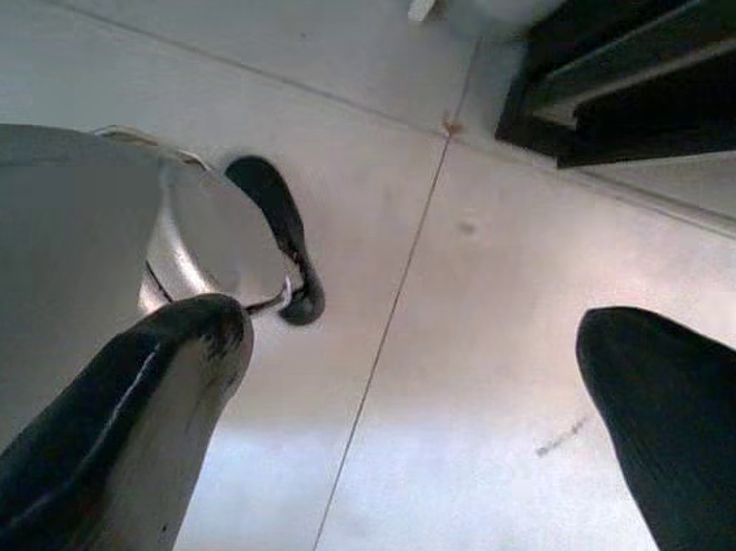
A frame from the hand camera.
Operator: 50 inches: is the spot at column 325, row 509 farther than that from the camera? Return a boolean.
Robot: False
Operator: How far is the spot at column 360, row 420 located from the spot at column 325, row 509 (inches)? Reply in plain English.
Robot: In the real scene, the spot at column 360, row 420 and the spot at column 325, row 509 are separated by 4.9 inches, point to point.
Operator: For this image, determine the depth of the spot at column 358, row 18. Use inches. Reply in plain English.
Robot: In camera coordinates, the spot at column 358, row 18 has a depth of 22.2 inches.
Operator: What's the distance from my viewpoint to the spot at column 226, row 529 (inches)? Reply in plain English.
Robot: Relative to the camera, the spot at column 226, row 529 sits at a depth of 25.5 inches.
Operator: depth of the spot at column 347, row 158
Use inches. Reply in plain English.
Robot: The spot at column 347, row 158 lies at roughly 23.3 inches from the camera.
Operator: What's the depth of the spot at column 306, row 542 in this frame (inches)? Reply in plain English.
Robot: The camera is separated from the spot at column 306, row 542 by 26.0 inches.
